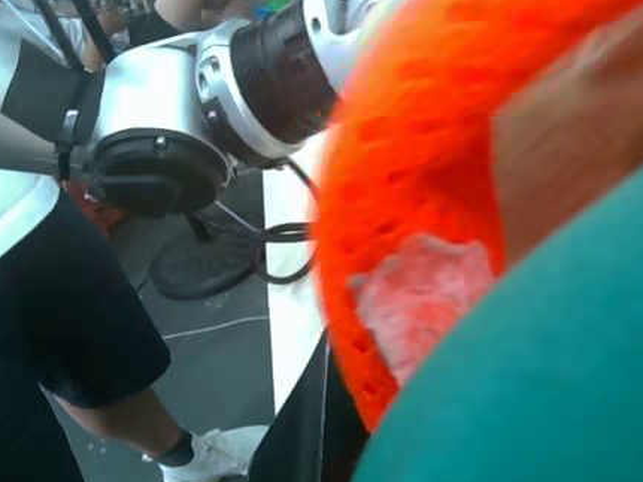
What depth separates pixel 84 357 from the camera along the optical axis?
0.809 meters

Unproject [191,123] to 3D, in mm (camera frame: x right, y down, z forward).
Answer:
(-58, -52, 272)

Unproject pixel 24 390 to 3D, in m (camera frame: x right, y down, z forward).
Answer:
(-0.330, 0.167, 0.663)

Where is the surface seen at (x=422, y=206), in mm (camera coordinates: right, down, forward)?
(11, -4, 64)

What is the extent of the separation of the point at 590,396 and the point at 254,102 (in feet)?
0.770

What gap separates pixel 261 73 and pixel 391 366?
0.215 m

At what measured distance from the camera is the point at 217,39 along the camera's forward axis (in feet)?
0.893

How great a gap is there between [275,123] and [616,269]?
23.1 centimetres

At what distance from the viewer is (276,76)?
0.259m

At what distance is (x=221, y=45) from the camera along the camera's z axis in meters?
0.270

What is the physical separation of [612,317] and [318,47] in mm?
218

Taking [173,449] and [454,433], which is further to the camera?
[173,449]

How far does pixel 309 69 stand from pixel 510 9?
0.655 ft

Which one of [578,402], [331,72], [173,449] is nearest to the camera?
[578,402]

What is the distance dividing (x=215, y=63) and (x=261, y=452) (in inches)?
8.94

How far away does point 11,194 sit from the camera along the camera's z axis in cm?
57.2

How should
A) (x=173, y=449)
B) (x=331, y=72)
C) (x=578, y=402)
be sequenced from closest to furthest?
(x=578, y=402), (x=331, y=72), (x=173, y=449)

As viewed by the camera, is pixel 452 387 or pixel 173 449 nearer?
pixel 452 387

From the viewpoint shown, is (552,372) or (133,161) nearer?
(552,372)

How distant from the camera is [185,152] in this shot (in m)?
0.272

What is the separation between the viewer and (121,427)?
3.045 feet

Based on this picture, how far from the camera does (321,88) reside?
0.257 meters

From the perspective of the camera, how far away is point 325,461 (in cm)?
6.5
